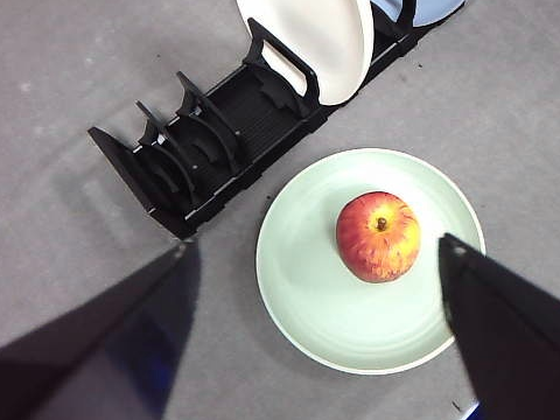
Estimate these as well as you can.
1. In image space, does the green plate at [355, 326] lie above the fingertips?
Nope.
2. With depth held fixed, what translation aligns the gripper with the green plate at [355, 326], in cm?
3.1 cm right / 23.2 cm down.
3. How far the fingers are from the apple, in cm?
Approx. 29.8 cm.
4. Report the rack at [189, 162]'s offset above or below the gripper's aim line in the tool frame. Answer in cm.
13.3 cm down.
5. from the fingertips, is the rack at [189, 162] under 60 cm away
Yep.
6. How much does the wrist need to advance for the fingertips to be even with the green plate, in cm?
Approx. 25.7 cm.
